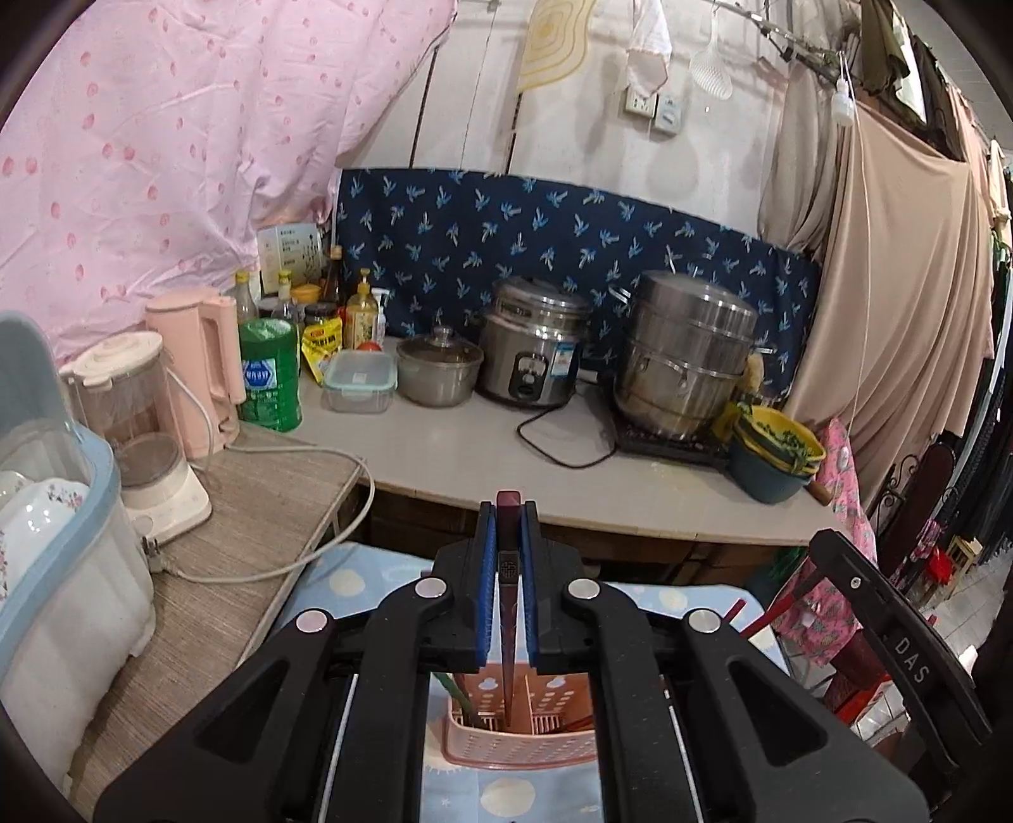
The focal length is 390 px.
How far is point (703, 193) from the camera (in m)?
0.944
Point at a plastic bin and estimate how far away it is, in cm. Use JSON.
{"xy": [360, 381], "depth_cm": 71.9}
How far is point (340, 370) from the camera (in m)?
0.747
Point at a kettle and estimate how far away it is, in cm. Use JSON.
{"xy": [195, 321], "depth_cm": 39.5}
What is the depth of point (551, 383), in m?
0.843
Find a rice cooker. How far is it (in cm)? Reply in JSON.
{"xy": [536, 324], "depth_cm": 78.8}
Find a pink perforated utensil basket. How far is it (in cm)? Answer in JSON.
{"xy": [546, 701], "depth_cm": 29.6}
